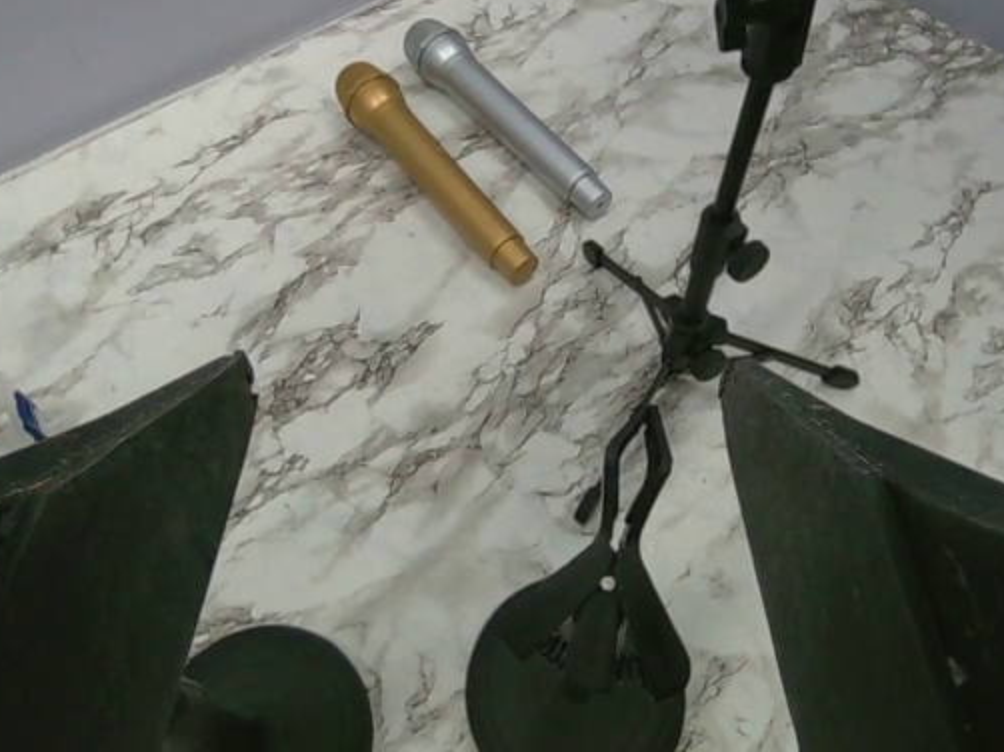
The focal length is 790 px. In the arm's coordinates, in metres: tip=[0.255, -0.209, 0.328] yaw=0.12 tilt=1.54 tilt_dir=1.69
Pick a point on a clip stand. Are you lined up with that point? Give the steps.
Clip stand: pixel (579, 667)
Going straight down, the gripper lands at: (513, 695)
Gap right in the picture ≈ 0.021 m
Gap up in the picture ≈ -0.030 m, after correcting for the viewing angle (in raw pixels, the point is above the landing spot)
Picture right, in the arm's axes = (cos(yaw), sin(yaw)) = (cos(0.12), sin(0.12)) = (0.993, 0.120)
Picture up, in the arm's axes = (-sin(yaw), cos(yaw)) = (-0.120, 0.993)
Move = gap right × picture right + gap up × picture up = 0.021 × (0.993, 0.120) + (-0.030) × (-0.120, 0.993) = (0.024, -0.027) m
Target = tip + move = (0.255, -0.209) + (0.024, -0.027) = (0.279, -0.236) m
Length of the move = √(0.024² + (-0.027)²) = 0.036 m
Lined up (within 0.02 m)? 0.036 ≥ 0.02, so no
